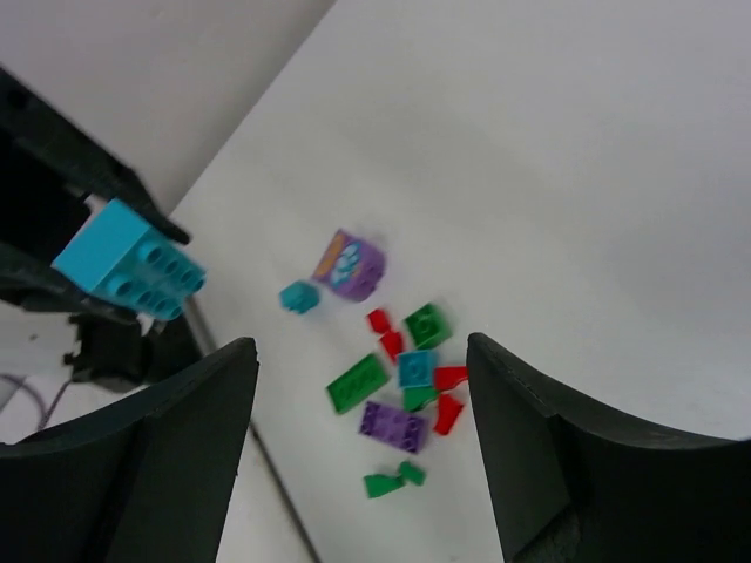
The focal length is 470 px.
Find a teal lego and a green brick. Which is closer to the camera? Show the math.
Teal lego: pixel (119, 258), depth ≈ 16.7 cm
Green brick: pixel (366, 375), depth ≈ 45.4 cm
Depths: 16.7 < 45.4
Closer: teal lego
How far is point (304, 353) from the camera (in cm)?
51.5
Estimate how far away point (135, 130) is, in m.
0.677
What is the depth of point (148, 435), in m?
0.079
